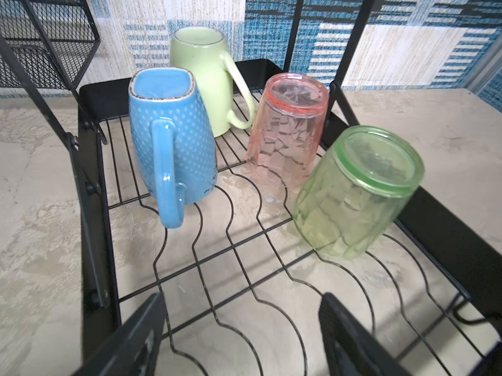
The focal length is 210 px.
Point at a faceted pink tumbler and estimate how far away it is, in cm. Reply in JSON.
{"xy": [290, 117], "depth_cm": 18.9}
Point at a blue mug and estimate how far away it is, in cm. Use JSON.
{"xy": [174, 143], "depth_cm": 16.0}
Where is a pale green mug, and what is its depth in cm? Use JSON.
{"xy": [199, 53], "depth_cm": 21.7}
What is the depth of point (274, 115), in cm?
19.9
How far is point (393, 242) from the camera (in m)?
0.238
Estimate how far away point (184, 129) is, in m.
0.161
